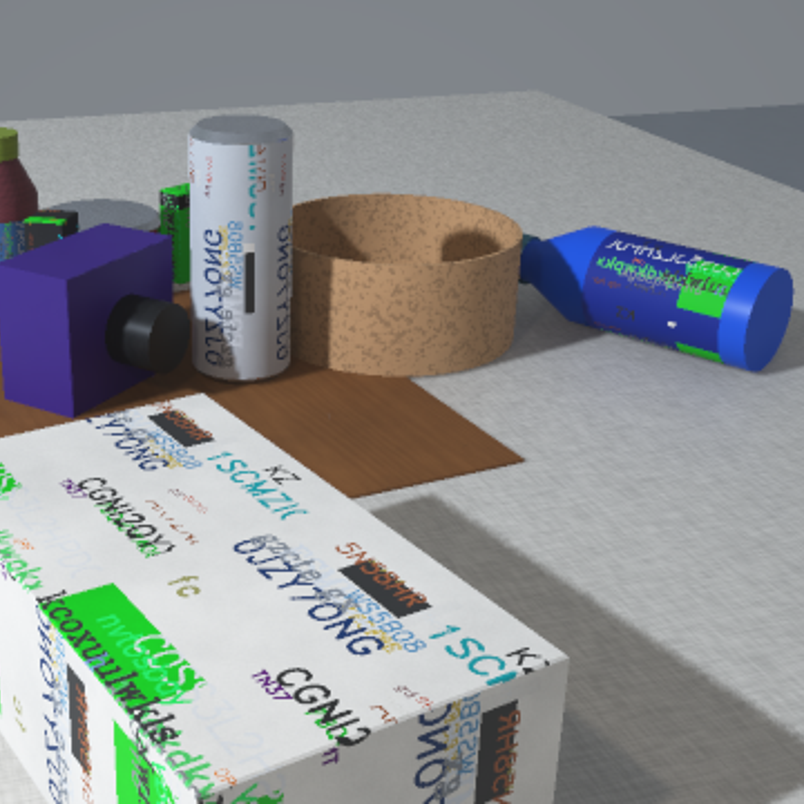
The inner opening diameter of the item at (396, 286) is 14.0 centimeters.
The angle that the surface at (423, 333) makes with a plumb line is 0 deg.
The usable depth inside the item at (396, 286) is 5.4 centimeters.
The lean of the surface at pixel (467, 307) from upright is 0 deg.
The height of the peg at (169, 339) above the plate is 2.7 centimeters.
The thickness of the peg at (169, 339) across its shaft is 3.6 centimeters.
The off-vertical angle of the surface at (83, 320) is 0 deg.
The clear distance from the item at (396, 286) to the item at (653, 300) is 1.2 centimeters.
